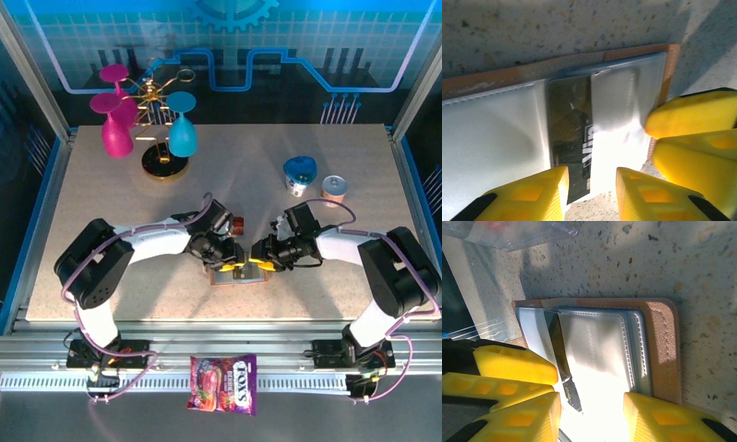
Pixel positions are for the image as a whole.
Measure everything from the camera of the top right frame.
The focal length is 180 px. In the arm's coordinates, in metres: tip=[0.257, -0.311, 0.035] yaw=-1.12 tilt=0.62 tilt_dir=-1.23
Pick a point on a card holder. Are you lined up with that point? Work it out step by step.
Card holder: at (488, 138)
Going straight down, the gripper lands at: (578, 159)
Gap right in the image: about -0.038 m
Gap up in the image: about 0.033 m
Image right, in the arm's axes = (cos(yaw), sin(yaw)) = (cos(-1.12), sin(-1.12)) = (0.436, -0.900)
Image up, in the arm's axes = (-sin(yaw), cos(yaw)) = (0.900, 0.436)
Move = gap right * image right + gap up * image up = -0.038 * (0.436, -0.900) + 0.033 * (0.900, 0.436) = (0.013, 0.049) m
New position = tip + move = (0.257, -0.311) + (0.013, 0.049) = (0.270, -0.262) m
Length of the move = sqrt(0.013^2 + 0.049^2) = 0.051 m
Lined up (within 0.02 m)? 0.051 >= 0.02, so no
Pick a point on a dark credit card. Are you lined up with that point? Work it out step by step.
Dark credit card: at (569, 133)
Going straight down, the gripper lands at: (578, 159)
Gap right in the image: about -0.003 m
Gap up in the image: about 0.021 m
Image right, in the arm's axes = (cos(yaw), sin(yaw)) = (cos(-1.12), sin(-1.12)) = (0.436, -0.900)
Image up, in the arm's axes = (-sin(yaw), cos(yaw)) = (0.900, 0.436)
Move = gap right * image right + gap up * image up = -0.003 * (0.436, -0.900) + 0.021 * (0.900, 0.436) = (0.018, 0.012) m
New position = tip + move = (0.257, -0.311) + (0.018, 0.012) = (0.275, -0.299) m
Length of the move = sqrt(0.018^2 + 0.012^2) = 0.022 m
Lined up (within 0.02 m)? 0.022 >= 0.02, so no
